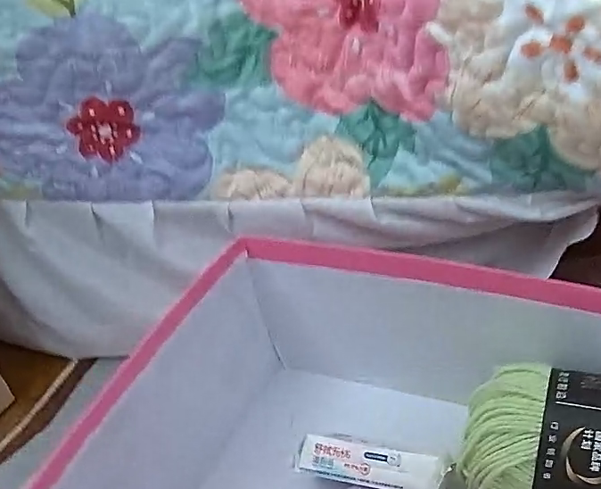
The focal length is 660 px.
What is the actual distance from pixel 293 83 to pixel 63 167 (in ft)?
0.539

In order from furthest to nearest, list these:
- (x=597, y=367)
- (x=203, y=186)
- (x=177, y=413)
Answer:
(x=203, y=186) → (x=177, y=413) → (x=597, y=367)

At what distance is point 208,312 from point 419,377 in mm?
135

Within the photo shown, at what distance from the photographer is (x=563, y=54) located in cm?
27.2

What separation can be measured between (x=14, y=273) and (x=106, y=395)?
0.220 metres

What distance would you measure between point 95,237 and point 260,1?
0.651 feet

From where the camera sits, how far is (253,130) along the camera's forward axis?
432 mm

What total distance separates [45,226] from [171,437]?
20.2 cm

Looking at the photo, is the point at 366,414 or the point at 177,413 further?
the point at 366,414

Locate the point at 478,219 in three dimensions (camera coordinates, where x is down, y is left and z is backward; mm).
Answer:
(-18, -106, -392)

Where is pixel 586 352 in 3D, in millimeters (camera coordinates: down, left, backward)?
(50, -150, -324)

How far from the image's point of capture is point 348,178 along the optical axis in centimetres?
41.6

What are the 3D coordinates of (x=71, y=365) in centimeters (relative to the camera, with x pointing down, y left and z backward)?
(9.2, 18.4, -50.6)

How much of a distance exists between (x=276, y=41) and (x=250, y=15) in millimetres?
25

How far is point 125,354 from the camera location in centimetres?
48.9

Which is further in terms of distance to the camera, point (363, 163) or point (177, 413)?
point (363, 163)

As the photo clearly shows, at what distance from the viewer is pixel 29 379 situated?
0.507m

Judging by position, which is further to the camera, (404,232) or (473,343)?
(404,232)

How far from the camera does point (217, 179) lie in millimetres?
440

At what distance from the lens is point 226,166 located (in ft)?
1.441

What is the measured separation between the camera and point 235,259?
1.309ft

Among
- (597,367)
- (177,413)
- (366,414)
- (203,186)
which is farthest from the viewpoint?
(203,186)

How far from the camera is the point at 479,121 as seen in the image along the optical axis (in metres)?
0.336
